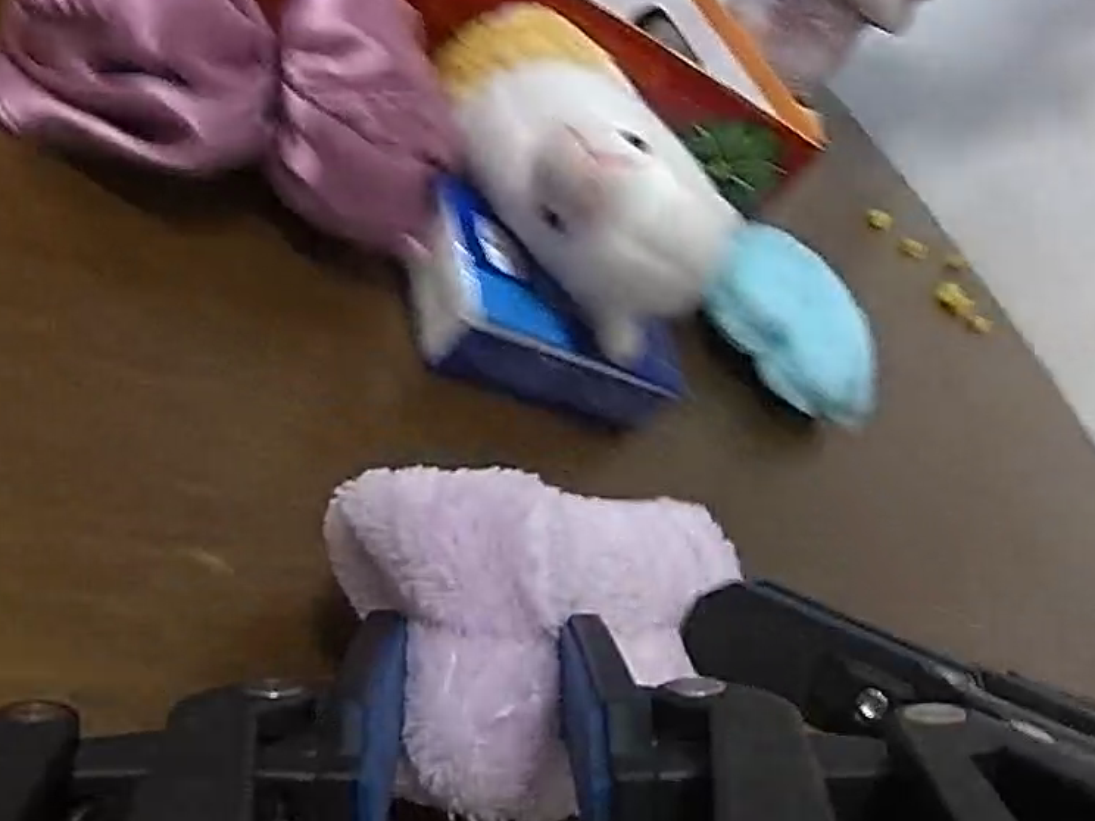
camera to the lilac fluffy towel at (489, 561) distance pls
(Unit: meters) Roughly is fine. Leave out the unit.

0.15

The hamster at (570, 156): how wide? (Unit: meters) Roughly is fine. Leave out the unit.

0.05

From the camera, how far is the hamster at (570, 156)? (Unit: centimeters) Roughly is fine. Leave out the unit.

24

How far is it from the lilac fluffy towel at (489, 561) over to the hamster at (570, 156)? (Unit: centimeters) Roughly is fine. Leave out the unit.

12

